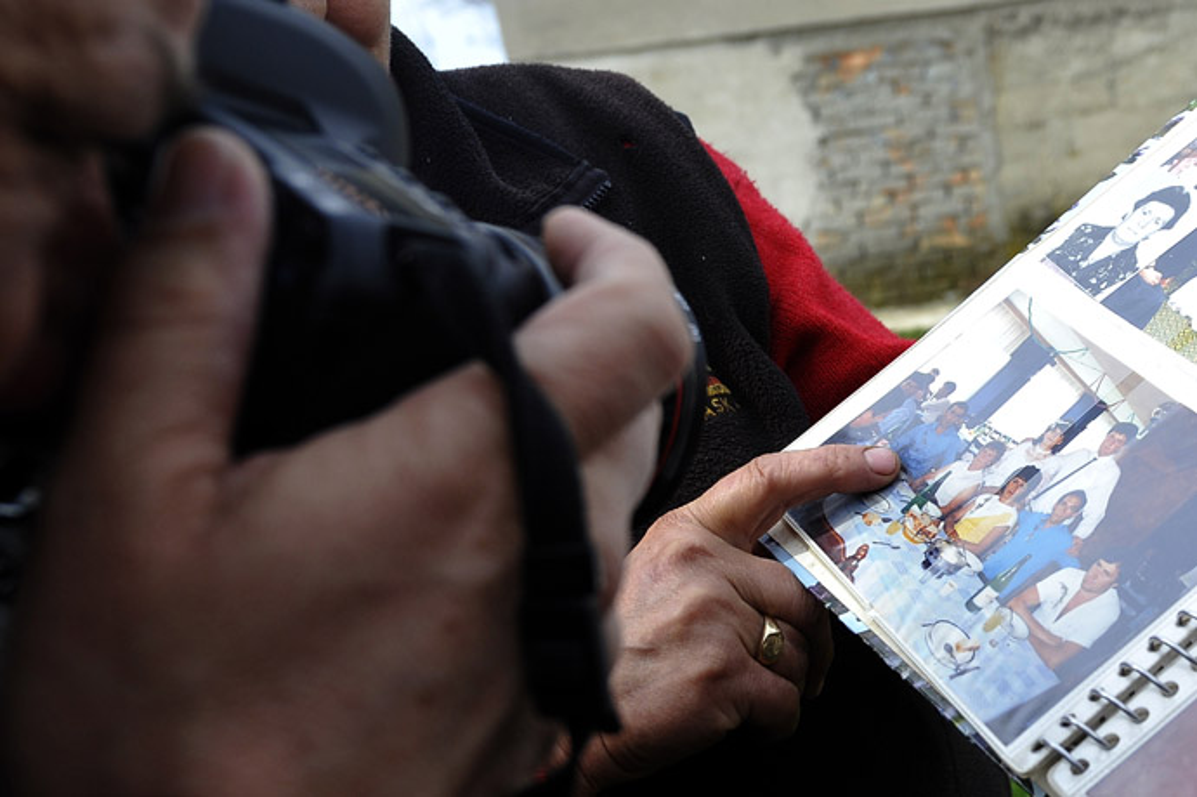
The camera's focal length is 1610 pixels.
Given the black camera strap seen at (545,516) and the spiral binding, the farther one from the lens is the spiral binding.
The photo places the spot at pixel (434,669) at a depth of 19.1 inches.
Comparing the spot at pixel (122,356) and the spot at pixel (741,356), the more distant object is the spot at pixel (741,356).
In the real scene, the spot at pixel (434,669) and the black camera strap seen at (545,516) are separated by 2.2 inches, point to point.
The segment joining the spiral binding seen at (1121,700) and the spot at pixel (741,356) has a length of 11.4 inches.
